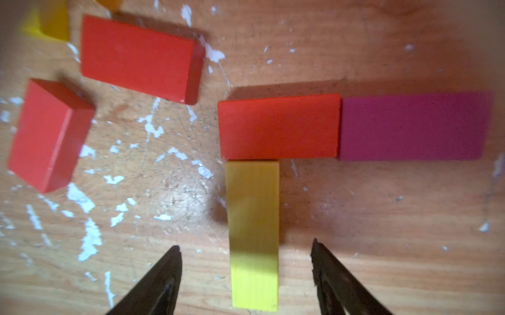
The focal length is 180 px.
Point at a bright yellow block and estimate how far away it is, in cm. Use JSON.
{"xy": [251, 177], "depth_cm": 9.5}
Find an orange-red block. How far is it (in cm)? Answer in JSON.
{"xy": [279, 127], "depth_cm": 8.7}
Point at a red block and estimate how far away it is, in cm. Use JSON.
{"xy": [56, 114], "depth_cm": 9.9}
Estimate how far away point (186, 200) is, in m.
0.119
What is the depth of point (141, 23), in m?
0.100
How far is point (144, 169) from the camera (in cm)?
11.9
